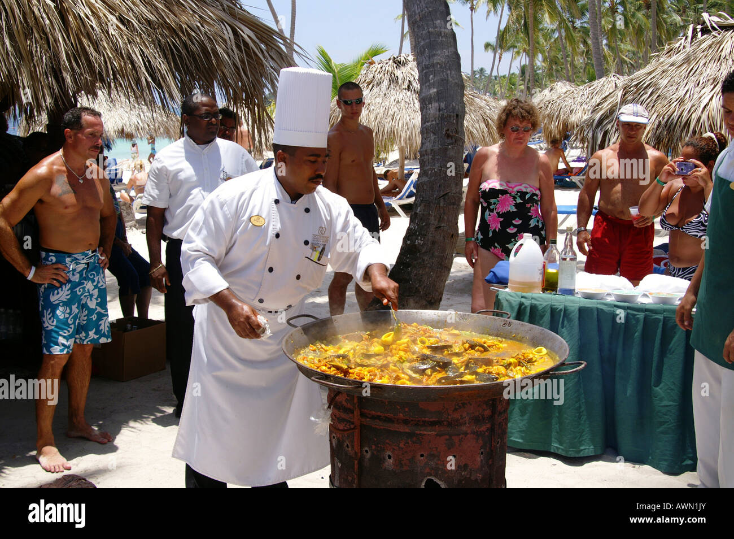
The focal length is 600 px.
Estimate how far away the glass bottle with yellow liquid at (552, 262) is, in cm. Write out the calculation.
Edge pixels: (552, 238), (550, 292)
True size ≈ 37.4 cm
Apparent size = √((552 − 550)² + (292 − 238)²) = 54 px
Depth = focal length × true size / apparent size = 600 × 37.4 / 54 = 415.6 cm
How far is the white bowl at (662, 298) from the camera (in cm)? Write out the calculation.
Edge pixels: (648, 295), (679, 298)
True size ≈ 19.5 cm
Apparent size = √((679 − 648)² + (298 − 295)²) = 31 px
Depth = focal length × true size / apparent size = 600 × 19.5 / 31 = 377.4 cm
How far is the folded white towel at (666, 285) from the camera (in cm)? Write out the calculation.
Edge pixels: (640, 282), (688, 286)
True size ≈ 31.0 cm
Apparent size = √((688 − 640)² + (286 − 282)²) = 48 px
Depth = focal length × true size / apparent size = 600 × 31.0 / 48 = 387.5 cm
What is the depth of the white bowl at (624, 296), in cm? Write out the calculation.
Edge pixels: (611, 294), (641, 294)
True size ≈ 18.8 cm
Apparent size = 641 − 611 = 30 px
Depth = focal length × true size / apparent size = 600 × 18.8 / 30 = 376.0 cm
